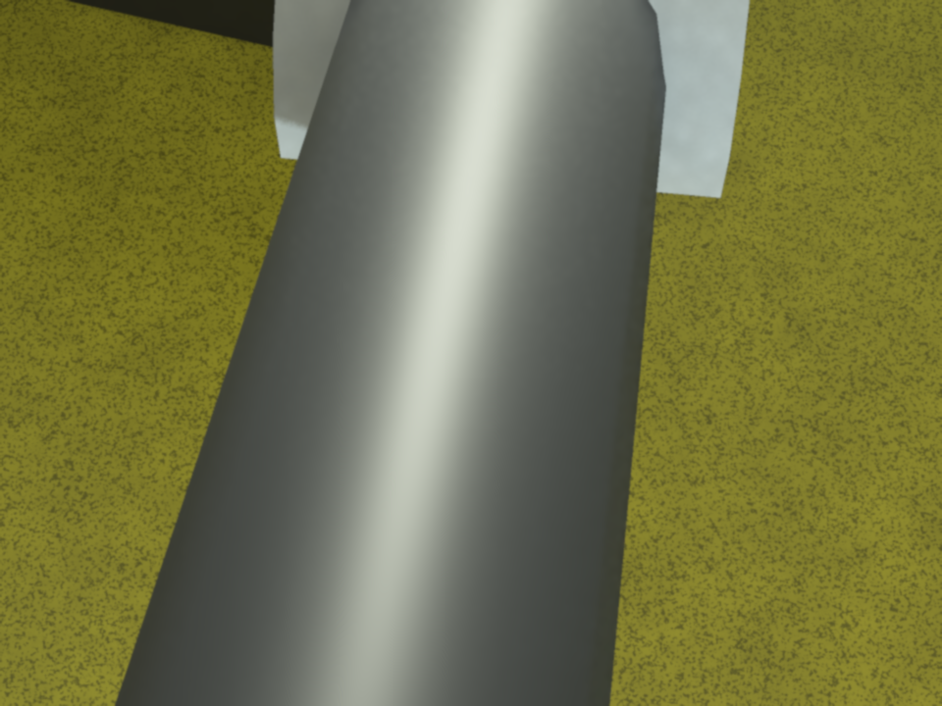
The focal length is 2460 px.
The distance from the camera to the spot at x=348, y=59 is 1.3 feet.
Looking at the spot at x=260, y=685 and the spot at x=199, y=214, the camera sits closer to the spot at x=260, y=685.
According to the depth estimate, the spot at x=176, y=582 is 1.0 feet from the camera.
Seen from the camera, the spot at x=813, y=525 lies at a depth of 6.0 feet.
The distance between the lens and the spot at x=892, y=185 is 6.6 feet.
